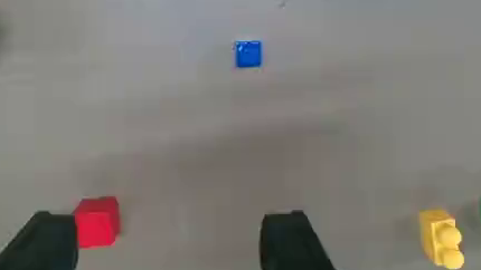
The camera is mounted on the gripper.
Looking at this photo, which side of the red wooden cube at pixel x=97, y=221 holds the blue wooden cube at pixel x=248, y=54, left or right? Answer: Right.
If this image were mirrored left-to-right, would the blue wooden cube at pixel x=248, y=54 then be to the right or left of the yellow studded block at pixel x=442, y=239? Answer: Right.
When the red wooden cube at pixel x=97, y=221 is pulled away from the yellow studded block at pixel x=442, y=239, which side of the red wooden cube at pixel x=97, y=221 goes first, left or right? Answer: Left.
